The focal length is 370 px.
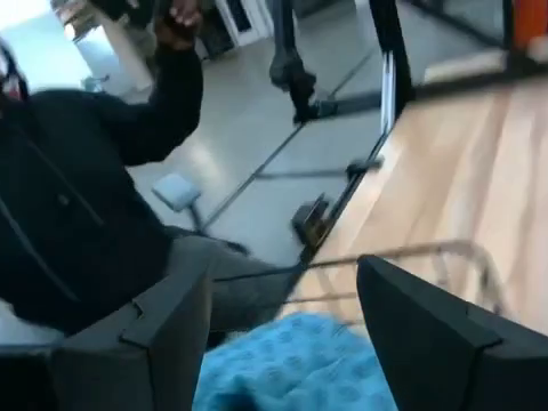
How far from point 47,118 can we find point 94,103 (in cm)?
10.9

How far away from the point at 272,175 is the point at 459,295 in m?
2.447

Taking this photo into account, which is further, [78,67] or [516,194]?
[78,67]

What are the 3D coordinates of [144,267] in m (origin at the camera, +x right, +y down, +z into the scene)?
(-0.287, 0.137, 0.794)

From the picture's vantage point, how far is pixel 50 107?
669 millimetres

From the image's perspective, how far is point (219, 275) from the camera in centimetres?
90.9

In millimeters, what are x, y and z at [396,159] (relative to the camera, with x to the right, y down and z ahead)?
(204, -77, 633)

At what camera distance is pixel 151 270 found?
0.808m

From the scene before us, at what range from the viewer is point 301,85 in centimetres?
86.9

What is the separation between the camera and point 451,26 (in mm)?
663

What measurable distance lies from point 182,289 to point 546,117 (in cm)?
66.2

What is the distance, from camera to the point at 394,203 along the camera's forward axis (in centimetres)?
53.5

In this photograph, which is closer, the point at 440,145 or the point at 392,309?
the point at 392,309

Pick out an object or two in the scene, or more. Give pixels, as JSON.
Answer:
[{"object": "dark sleeve", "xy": [164, 105]}]

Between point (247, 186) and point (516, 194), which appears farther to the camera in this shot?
point (247, 186)

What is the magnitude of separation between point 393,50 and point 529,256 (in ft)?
1.623

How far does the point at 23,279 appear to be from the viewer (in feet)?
2.089

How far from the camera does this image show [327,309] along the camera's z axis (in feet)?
1.372
